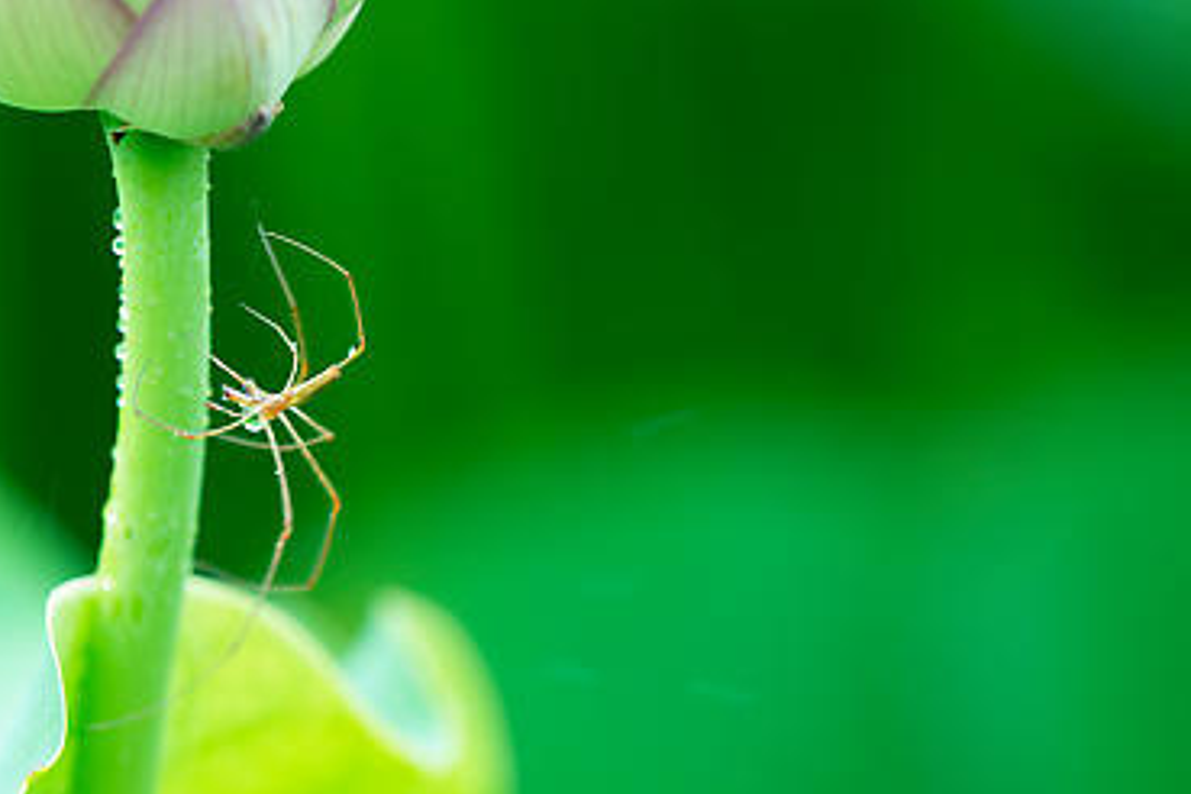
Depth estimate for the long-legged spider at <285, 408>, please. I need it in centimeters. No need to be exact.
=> 48 cm.
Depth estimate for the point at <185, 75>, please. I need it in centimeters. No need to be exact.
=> 38 cm.
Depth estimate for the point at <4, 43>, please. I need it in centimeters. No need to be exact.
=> 38 cm.
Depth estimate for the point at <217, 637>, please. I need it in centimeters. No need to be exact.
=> 46 cm.
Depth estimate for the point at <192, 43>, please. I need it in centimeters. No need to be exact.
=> 38 cm.
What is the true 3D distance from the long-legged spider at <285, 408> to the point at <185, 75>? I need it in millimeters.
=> 108 mm.
